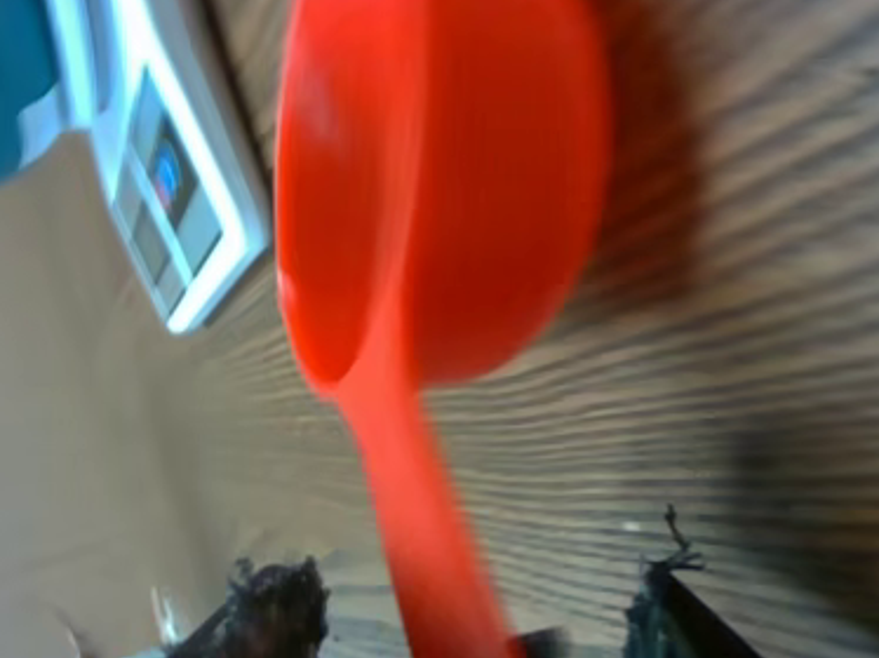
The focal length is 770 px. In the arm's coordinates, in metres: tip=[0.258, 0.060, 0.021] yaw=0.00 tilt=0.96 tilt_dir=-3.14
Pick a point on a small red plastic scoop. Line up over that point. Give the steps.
Small red plastic scoop: pixel (445, 88)
Spot straight below the gripper: (671, 509)
Offset right in the picture: about -0.012 m
Offset up in the picture: about 0.061 m
Picture right, in the arm's axes = (cos(yaw), sin(yaw)) = (cos(0.00), sin(0.00)) = (1.000, 0.000)
Picture up, in the arm's axes = (-sin(yaw), cos(yaw)) = (0.000, 1.000)
Move = offset right * picture right + offset up * picture up = -0.012 * (1.000, 0.000) + 0.061 * (0.000, 1.000) = (-0.012, 0.061) m
Goal = tip + move = (0.258, 0.060) + (-0.012, 0.061) = (0.246, 0.121) m
Length of the move = sqrt((-0.012)^2 + 0.061^2) = 0.062 m
Already lined up (within 0.02 m)? 0.062 >= 0.02, so no
